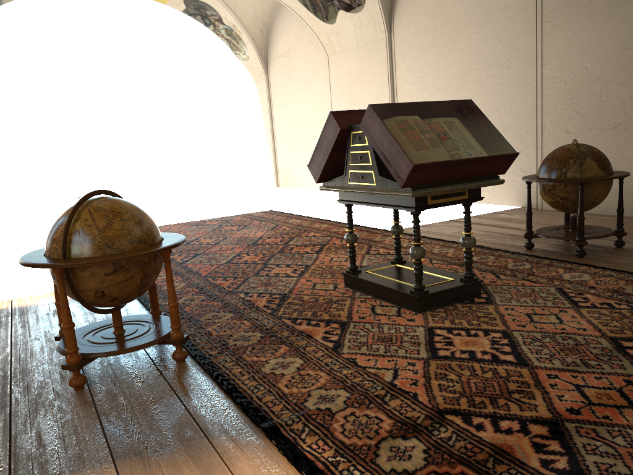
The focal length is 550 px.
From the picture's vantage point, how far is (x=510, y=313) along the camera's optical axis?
4.92m

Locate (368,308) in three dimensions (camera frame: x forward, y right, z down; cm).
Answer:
(541, 52, 60)

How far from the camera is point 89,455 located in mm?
3201

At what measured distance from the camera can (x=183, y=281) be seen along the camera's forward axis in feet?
23.5

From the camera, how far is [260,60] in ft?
67.8

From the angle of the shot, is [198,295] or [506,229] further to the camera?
[506,229]

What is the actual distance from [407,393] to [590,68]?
8314 millimetres

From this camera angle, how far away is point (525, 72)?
35.4 feet

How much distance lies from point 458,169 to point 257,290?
2.77 metres

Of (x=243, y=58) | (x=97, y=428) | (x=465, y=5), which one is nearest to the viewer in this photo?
(x=97, y=428)

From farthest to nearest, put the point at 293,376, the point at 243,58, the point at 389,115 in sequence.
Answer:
the point at 243,58
the point at 389,115
the point at 293,376

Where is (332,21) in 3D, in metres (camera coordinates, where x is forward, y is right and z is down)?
(15.75, 0.45, -6.51)

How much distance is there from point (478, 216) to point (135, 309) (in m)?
6.94

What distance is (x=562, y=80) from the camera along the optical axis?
32.9 feet

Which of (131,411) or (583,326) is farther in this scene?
(583,326)

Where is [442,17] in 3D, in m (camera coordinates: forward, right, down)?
(12.51, 2.89, -5.28)

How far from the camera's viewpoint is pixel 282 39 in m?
19.5

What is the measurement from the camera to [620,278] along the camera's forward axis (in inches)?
226

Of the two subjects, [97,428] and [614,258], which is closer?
[97,428]

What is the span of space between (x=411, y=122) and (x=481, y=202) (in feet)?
26.2

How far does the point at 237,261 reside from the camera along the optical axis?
813 cm

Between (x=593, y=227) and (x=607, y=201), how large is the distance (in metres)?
2.65

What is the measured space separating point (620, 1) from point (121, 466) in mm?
9871
